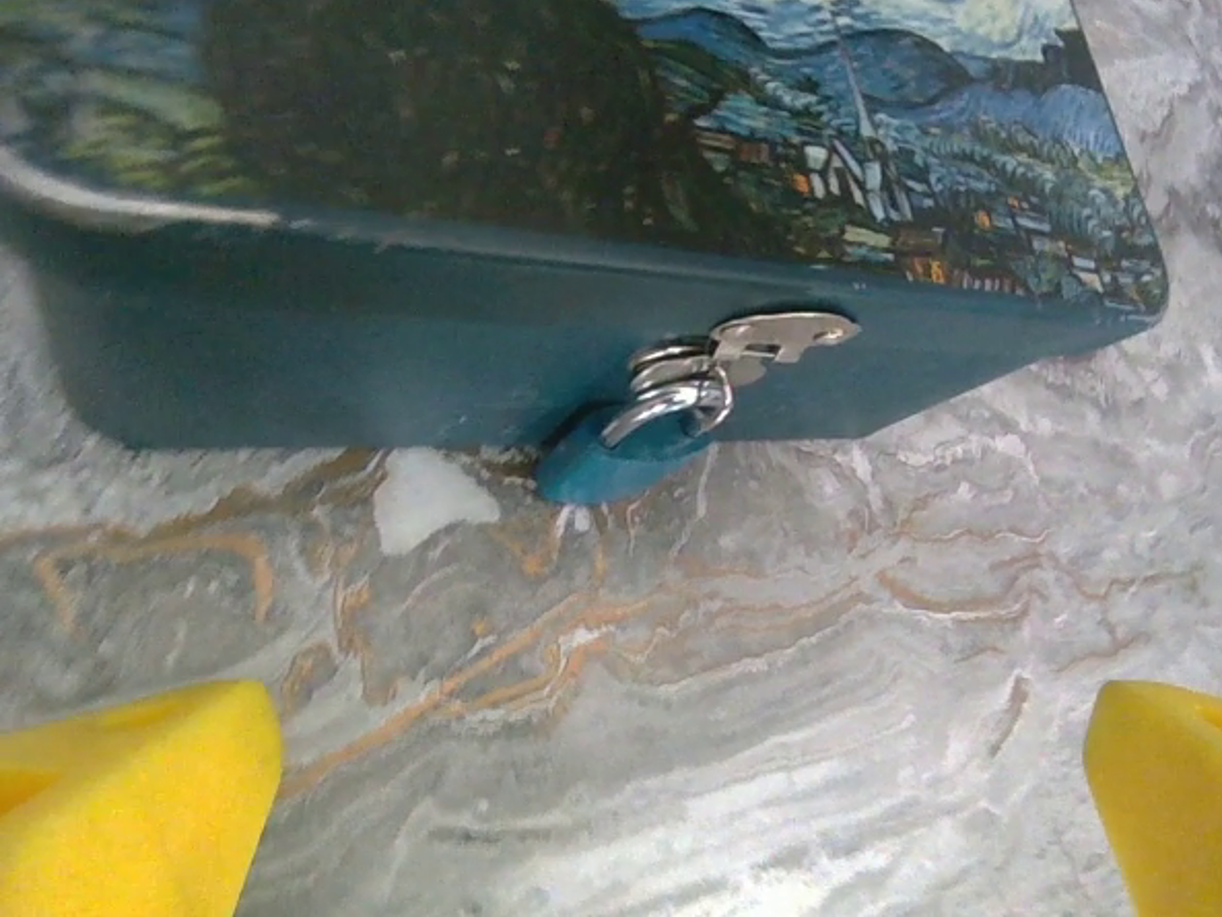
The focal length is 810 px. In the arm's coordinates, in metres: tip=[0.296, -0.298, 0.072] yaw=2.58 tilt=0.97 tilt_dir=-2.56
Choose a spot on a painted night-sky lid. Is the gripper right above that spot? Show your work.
Painted night-sky lid: pixel (868, 102)
Spot straight below the gripper: (514, 741)
Offset right in the image ≈ 0.017 m
Offset up in the image ≈ 0.083 m
Image right, in the arm's axes = (cos(yaw), sin(yaw)) = (cos(2.58), sin(2.58)) = (-0.846, 0.533)
Image up, in the arm's axes = (-sin(yaw), cos(yaw)) = (-0.533, -0.846)
Move = offset right × image right + offset up × image up = 0.017 × (-0.846, 0.533) + 0.083 × (-0.533, -0.846) = (-0.059, -0.061) m
Target = tip + move = (0.296, -0.298) + (-0.059, -0.061) = (0.237, -0.359) m
Length of the move = √((-0.059)² + (-0.061)²) = 0.085 m
Lined up (within 0.02 m)? 0.085 ≥ 0.02, so no
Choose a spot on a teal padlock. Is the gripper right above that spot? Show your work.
Teal padlock: pixel (625, 448)
Spot straight below the gripper: (514, 741)
Offset right in the image ≈ 0.006 m
Offset up in the image ≈ 0.045 m
Image right, in the arm's axes = (cos(yaw), sin(yaw)) = (cos(2.58), sin(2.58)) = (-0.846, 0.533)
Image up, in the arm's axes = (-sin(yaw), cos(yaw)) = (-0.533, -0.846)
Move = offset right × image right + offset up × image up = 0.006 × (-0.846, 0.533) + 0.045 × (-0.533, -0.846) = (-0.029, -0.035) m
Target = tip + move = (0.296, -0.298) + (-0.029, -0.035) = (0.267, -0.333) m
Length of the move = √((-0.029)² + (-0.035)²) = 0.045 m
Lined up (within 0.02 m)? 0.045 ≥ 0.02, so no
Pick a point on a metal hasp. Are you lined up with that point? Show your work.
Metal hasp: pixel (767, 338)
Spot straight below the gripper: (514, 741)
Offset right in the image ≈ 0.009 m
Offset up in the image ≈ 0.049 m
Image right, in the arm's axes = (cos(yaw), sin(yaw)) = (cos(2.58), sin(2.58)) = (-0.846, 0.533)
Image up, in the arm's axes = (-sin(yaw), cos(yaw)) = (-0.533, -0.846)
Move = offset right × image right + offset up × image up = 0.009 × (-0.846, 0.533) + 0.049 × (-0.533, -0.846) = (-0.034, -0.037) m
Target = tip + move = (0.296, -0.298) + (-0.034, -0.037) = (0.262, -0.335) m
Length of the move = √((-0.034)² + (-0.037)²) = 0.050 m
Lined up (within 0.02 m)? 0.050 ≥ 0.02, so no
